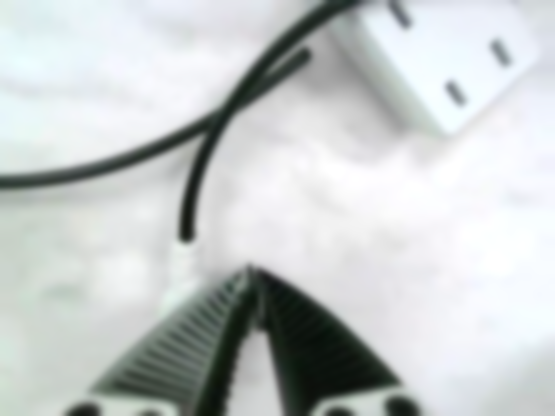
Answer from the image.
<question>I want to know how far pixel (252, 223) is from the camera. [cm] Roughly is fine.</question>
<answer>12 cm.</answer>
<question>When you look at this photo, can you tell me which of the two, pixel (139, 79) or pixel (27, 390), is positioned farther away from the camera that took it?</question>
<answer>Pixel (27, 390).</answer>
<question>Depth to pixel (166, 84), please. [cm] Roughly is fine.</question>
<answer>10 cm.</answer>
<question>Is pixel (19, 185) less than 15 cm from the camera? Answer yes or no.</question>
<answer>Yes.</answer>
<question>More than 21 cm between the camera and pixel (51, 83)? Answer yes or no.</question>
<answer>No.</answer>
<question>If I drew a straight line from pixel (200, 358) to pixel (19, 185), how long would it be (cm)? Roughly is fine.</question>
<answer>6 cm.</answer>
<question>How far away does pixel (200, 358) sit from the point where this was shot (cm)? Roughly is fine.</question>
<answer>9 cm.</answer>
